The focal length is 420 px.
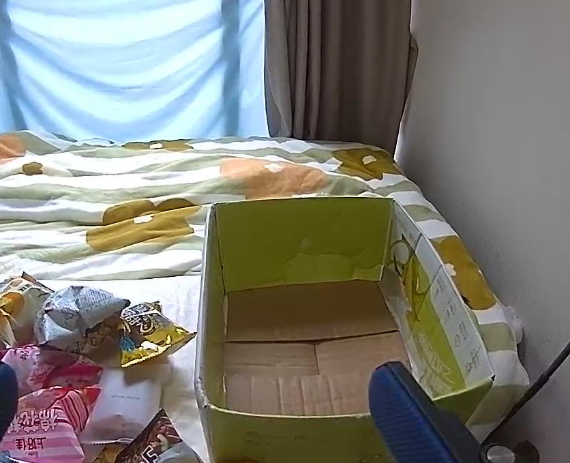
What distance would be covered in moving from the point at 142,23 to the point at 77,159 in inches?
24.63

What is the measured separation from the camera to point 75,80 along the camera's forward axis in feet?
4.749

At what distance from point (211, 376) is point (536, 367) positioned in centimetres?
87.3

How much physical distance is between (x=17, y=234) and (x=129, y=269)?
37.0 centimetres

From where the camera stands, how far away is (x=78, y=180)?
109.3cm

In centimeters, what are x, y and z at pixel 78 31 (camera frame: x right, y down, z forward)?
(-76.0, -79.7, 134.9)

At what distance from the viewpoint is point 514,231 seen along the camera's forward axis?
3.193 feet

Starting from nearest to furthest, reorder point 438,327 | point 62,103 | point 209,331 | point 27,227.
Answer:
point 209,331 < point 438,327 < point 27,227 < point 62,103

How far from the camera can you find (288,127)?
157.0cm

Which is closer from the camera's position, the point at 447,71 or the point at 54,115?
the point at 447,71

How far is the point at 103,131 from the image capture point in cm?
157.5

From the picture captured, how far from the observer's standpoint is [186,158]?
1220 mm

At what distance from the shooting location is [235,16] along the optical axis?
1464 mm

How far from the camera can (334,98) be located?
155.5 centimetres

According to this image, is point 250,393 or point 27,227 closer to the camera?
point 250,393

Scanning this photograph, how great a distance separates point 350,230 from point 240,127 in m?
1.251

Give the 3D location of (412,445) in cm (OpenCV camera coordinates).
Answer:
(3.5, 5.3, 9.3)

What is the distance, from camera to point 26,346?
0.395 meters

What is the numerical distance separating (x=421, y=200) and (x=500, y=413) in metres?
0.641

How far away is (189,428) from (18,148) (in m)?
1.273

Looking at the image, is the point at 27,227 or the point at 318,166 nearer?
the point at 27,227

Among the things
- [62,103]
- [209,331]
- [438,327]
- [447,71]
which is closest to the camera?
[209,331]

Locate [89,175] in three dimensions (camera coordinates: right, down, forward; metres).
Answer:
(-0.568, -0.170, 1.129)
